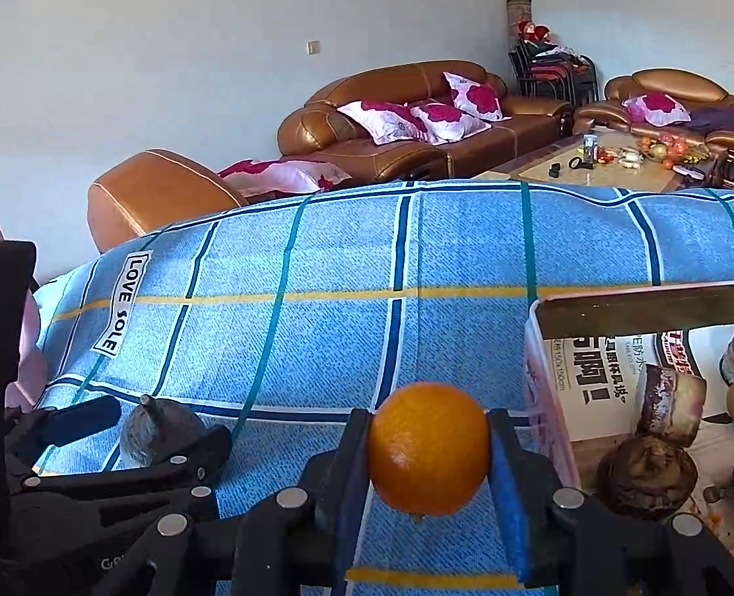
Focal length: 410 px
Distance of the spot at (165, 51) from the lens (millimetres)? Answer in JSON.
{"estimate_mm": 1694}

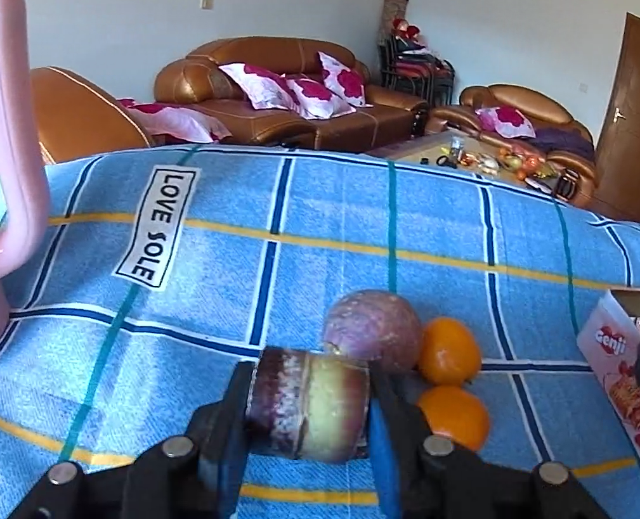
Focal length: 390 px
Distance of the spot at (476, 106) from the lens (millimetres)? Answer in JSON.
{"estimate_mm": 3253}

